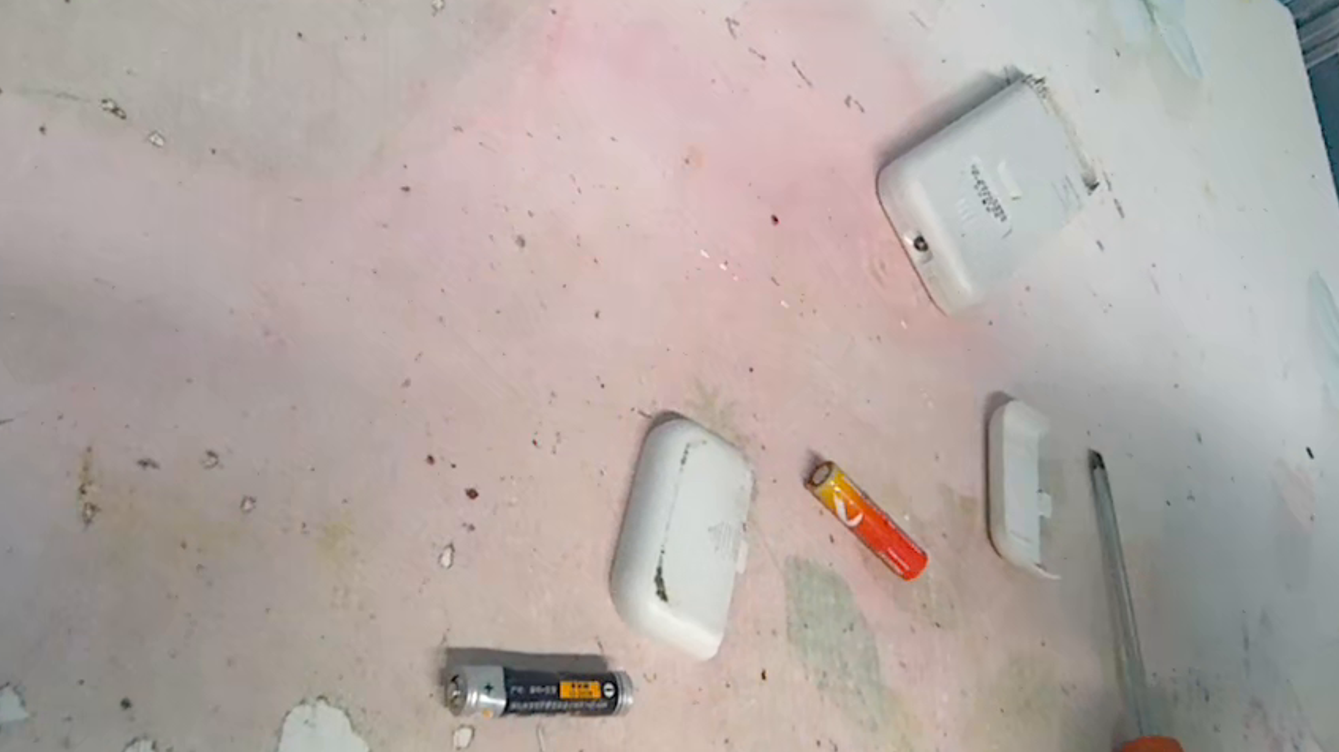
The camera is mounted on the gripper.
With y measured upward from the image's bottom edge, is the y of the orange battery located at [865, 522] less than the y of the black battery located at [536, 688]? No.
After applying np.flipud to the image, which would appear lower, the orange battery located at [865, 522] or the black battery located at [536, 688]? The orange battery.
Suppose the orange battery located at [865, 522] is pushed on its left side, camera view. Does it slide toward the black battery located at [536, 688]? No.
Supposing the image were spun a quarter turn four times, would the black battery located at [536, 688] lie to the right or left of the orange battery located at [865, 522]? Left.
